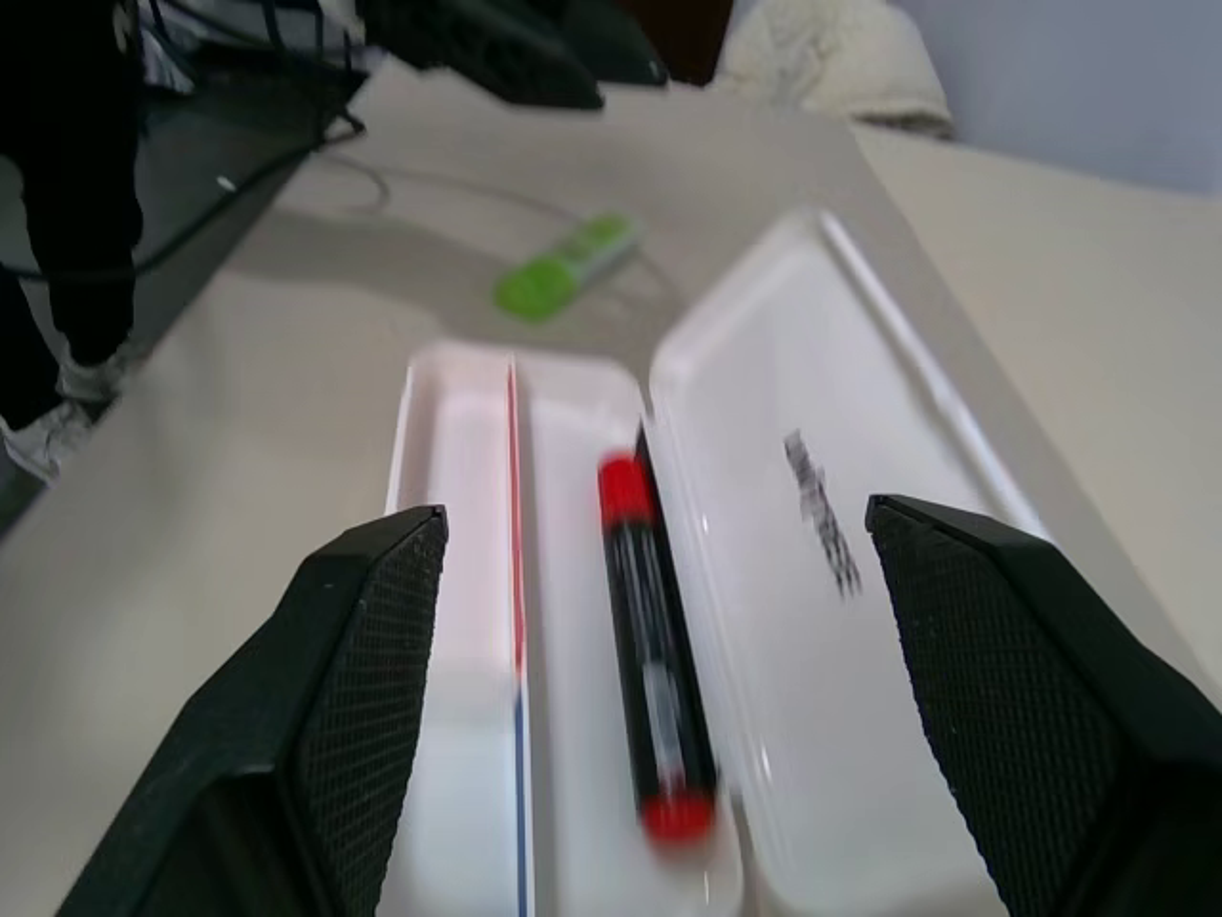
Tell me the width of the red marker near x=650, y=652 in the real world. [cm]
1.9
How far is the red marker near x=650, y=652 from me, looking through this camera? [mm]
200
